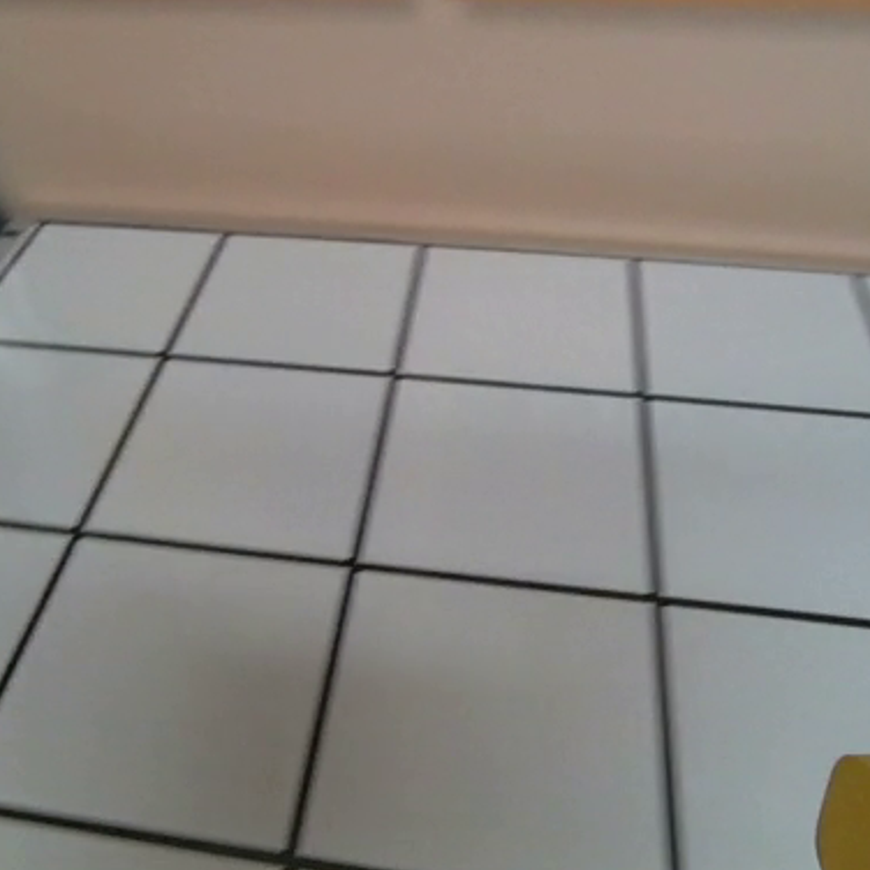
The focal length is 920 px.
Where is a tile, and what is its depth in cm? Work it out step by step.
Location: (489, 739)
Opposite edges: (331, 712), (658, 758)
Span in pixels = √((658 − 331)² + (758 − 712)²) = 330 px
Actual span ≈ 9.4 cm
Distance from the camera = focal length × actual span ÷ span in pixels = 920 × 9.4 ÷ 330 = 26.2 cm
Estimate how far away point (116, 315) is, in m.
0.41
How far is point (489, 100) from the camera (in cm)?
42.9
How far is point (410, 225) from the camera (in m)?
0.47
